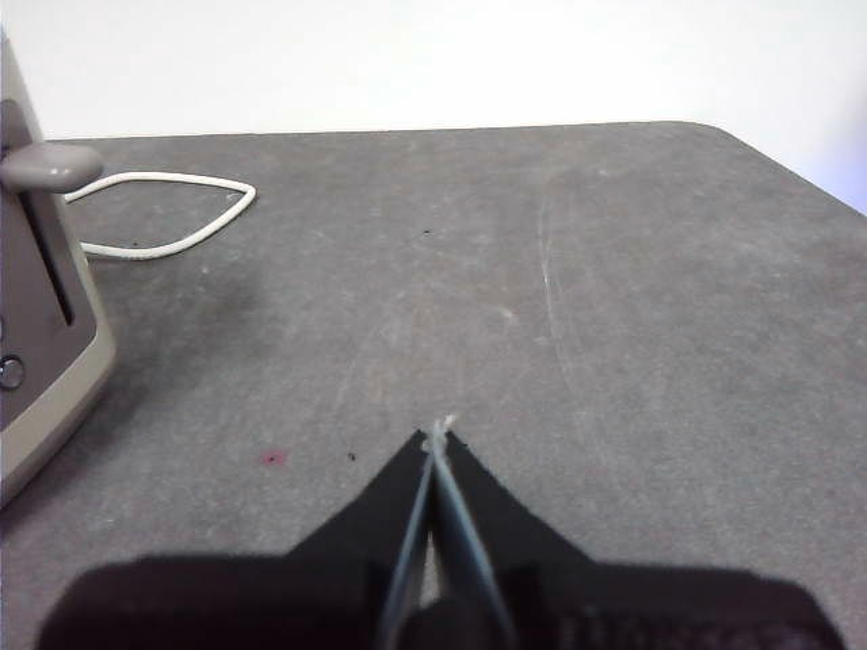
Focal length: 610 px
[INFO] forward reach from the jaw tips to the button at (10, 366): 4.0 in
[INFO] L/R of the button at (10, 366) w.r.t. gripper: left
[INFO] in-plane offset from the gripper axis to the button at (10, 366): left 6.7 in, down 1.2 in
